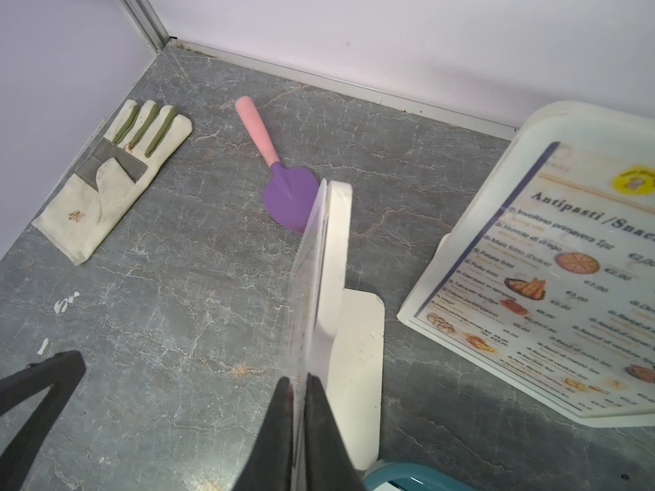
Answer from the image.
Along the gripper's pointing direction, how far is the fingertip plane from the purple trowel at (292, 188)?
=> around 27.7 centimetres
What's the straight-line gap from fingertip to the SPECIAL MENU sheet at (562, 293)?
=> around 16.3 centimetres
The purple trowel at (292, 188), left or right of the fingertips, and how much?
=> left: 0.7 centimetres
